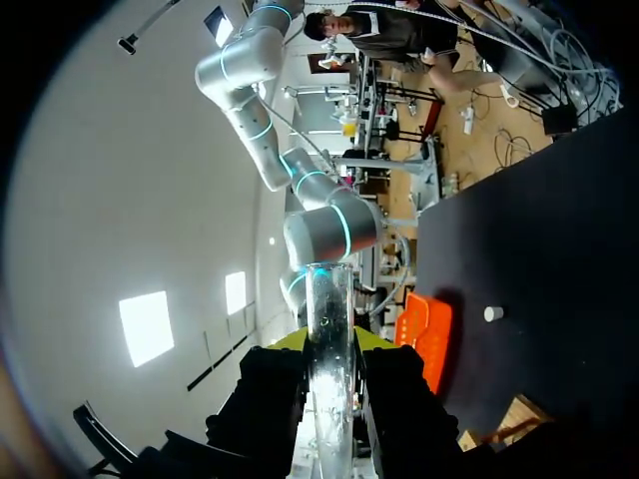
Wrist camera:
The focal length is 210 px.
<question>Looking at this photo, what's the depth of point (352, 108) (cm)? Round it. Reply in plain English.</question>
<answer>Point (352, 108) lies at roughly 380 centimeters from the camera.</answer>
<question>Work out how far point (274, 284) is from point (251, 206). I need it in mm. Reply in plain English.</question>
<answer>The distance of point (274, 284) from point (251, 206) is about 1964 millimeters.</answer>
